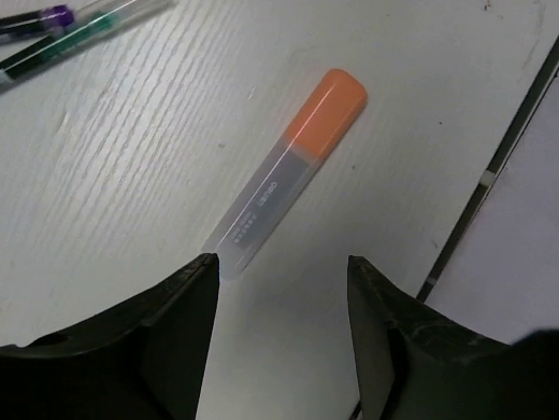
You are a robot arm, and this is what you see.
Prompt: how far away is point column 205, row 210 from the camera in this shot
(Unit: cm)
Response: 22.1cm

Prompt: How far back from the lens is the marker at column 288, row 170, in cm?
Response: 20.8cm

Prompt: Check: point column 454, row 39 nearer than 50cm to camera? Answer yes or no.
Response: yes

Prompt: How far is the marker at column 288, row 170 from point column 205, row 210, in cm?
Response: 4.9cm

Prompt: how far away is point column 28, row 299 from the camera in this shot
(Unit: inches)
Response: 8.7in

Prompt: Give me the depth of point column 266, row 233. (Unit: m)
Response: 0.218m

